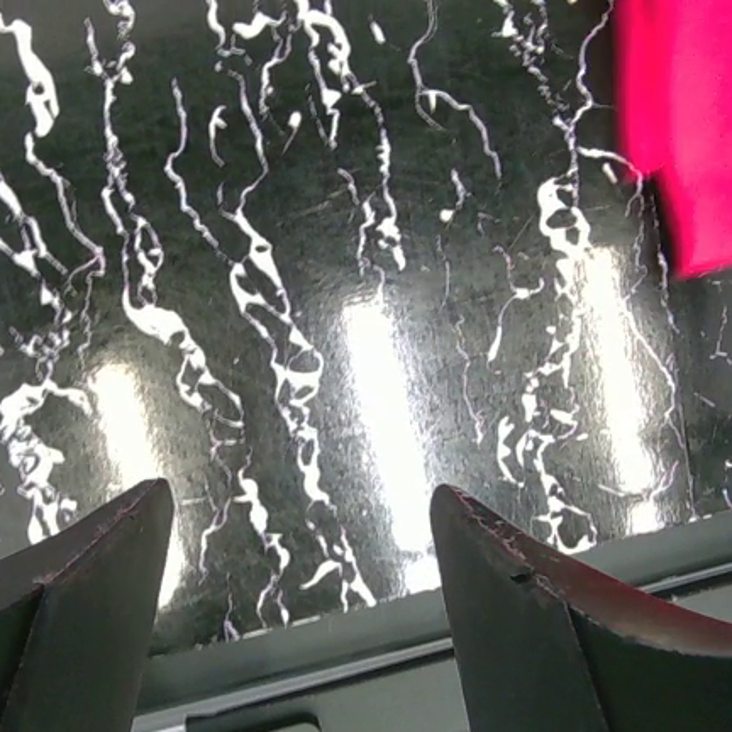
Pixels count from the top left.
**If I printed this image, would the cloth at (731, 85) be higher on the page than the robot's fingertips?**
yes

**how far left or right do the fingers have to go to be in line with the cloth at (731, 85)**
20.5 cm right

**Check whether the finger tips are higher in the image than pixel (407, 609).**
yes

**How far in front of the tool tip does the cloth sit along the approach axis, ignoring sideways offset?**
24.6 cm

